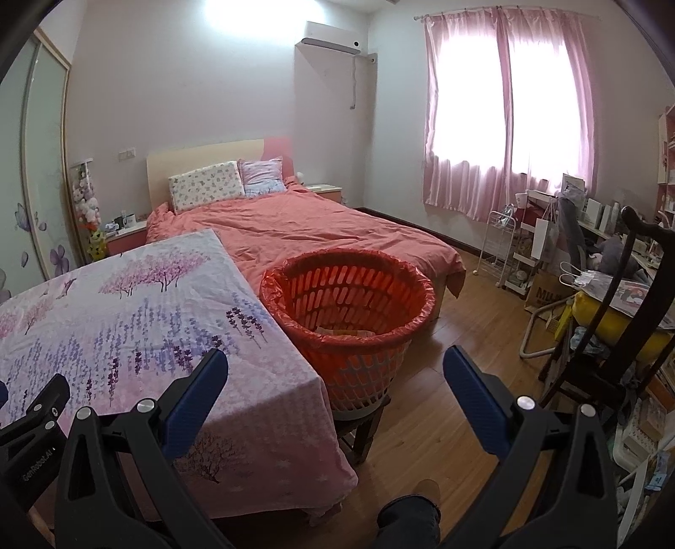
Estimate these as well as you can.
Operator: What's the spatial distance between the orange-red bag @ (348, 295) and the surface at (156, 158)?
Robot: Approximately 7.5 ft.
Operator: Guess how far the surface at (156, 158) is from the lens.
Robot: 5.7 ft, roughly.
Operator: Can you tell how far the salmon cover @ (320, 228) is from the camera?
Robot: Estimated at 4.7 ft.
Operator: I want to know how far the surface at (197, 270) is from the camera.
Robot: Somewhere near 1.4 ft.
